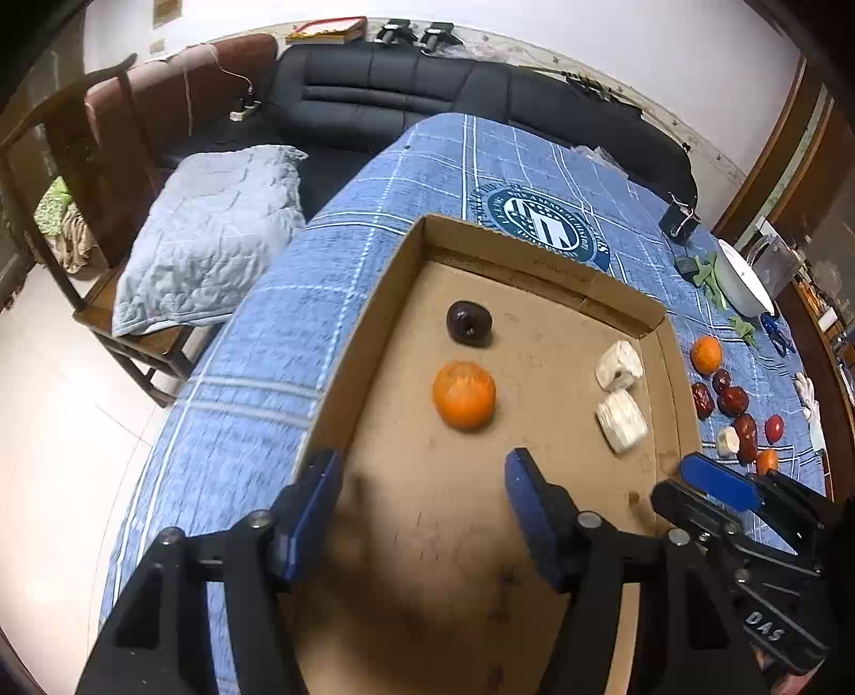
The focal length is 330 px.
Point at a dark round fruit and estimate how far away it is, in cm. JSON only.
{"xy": [467, 322], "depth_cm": 17.4}
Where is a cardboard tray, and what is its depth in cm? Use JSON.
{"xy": [426, 594], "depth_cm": 11.4}
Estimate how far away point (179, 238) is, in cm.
41.0
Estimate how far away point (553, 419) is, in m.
0.170
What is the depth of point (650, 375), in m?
0.202
